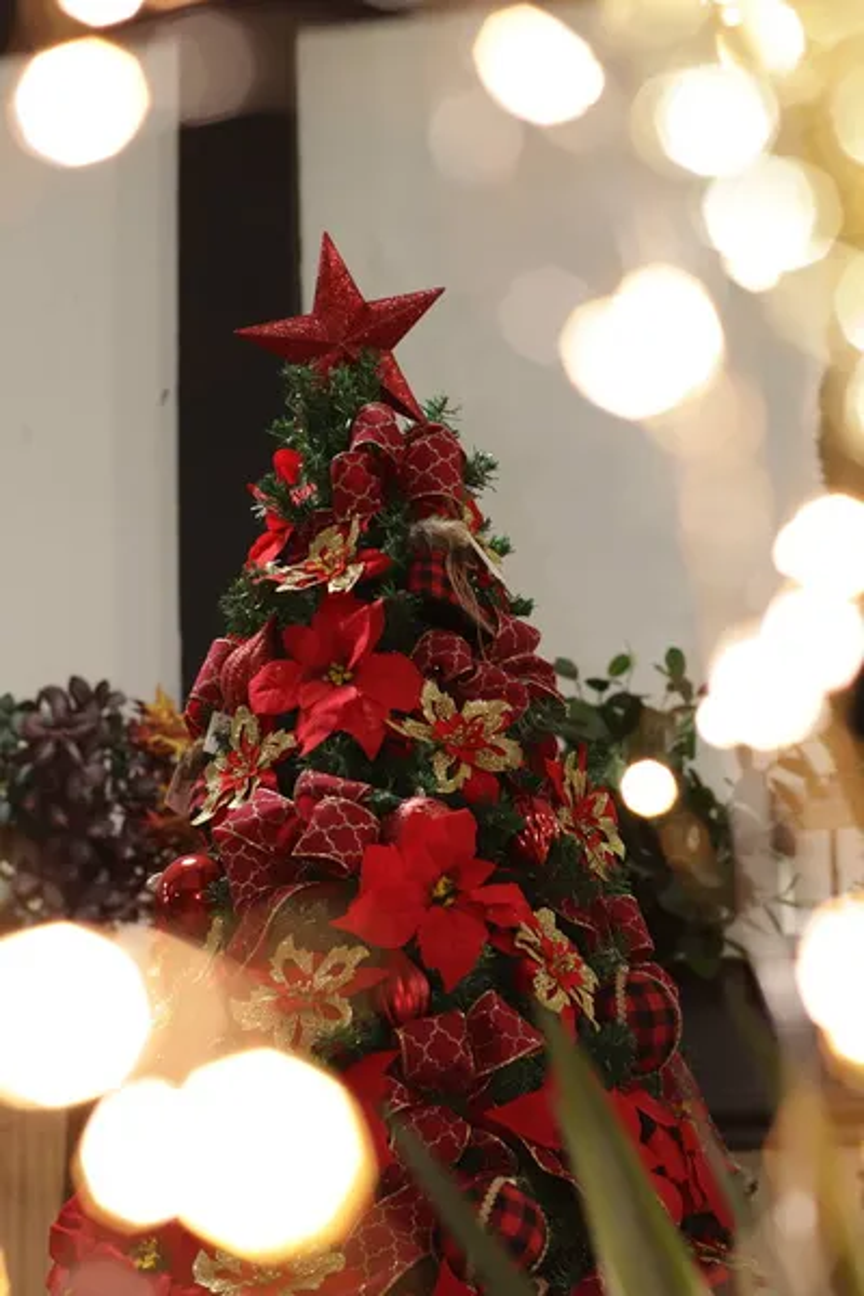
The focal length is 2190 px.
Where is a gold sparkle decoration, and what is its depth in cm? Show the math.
Position in the image: (271, 1279)
Edges: (195, 1277), (344, 1266)
Size in pixels = sqrt((344 - 195)^2 + (1277 - 1266)^2) = 149 px
Actual size ≈ 12.5 cm
Depth = focal length * actual size / size in pixels = 2190 * 12.5 / 149 = 183.7 cm
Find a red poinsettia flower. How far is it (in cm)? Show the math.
Position in the image: (433, 895)
Edges: (361, 880), (530, 914)
Size in pixels = sqrt((530 - 361)^2 + (914 - 880)^2) = 172 px
Actual size ≈ 14.9 cm
Depth = focal length * actual size / size in pixels = 2190 * 14.9 / 172 = 189.7 cm
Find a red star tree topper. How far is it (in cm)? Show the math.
Position in the image: (348, 329)
Edges: (238, 329), (400, 340)
Size in pixels = sqrt((400 - 238)^2 + (340 - 329)^2) = 162 px
Actual size ≈ 16.2 cm
Depth = focal length * actual size / size in pixels = 2190 * 16.2 / 162 = 219.0 cm
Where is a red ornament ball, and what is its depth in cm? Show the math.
Position in the image: (502, 1223)
Edges: (439, 1234), (545, 1217)
Size in pixels = sqrt((545 - 439)^2 + (1234 - 1217)^2) = 107 px
Actual size ≈ 8.9 cm
Depth = focal length * actual size / size in pixels = 2190 * 8.9 / 107 = 182.2 cm
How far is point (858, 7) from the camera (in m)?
1.629
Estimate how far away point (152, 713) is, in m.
2.798
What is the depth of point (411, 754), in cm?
201.0
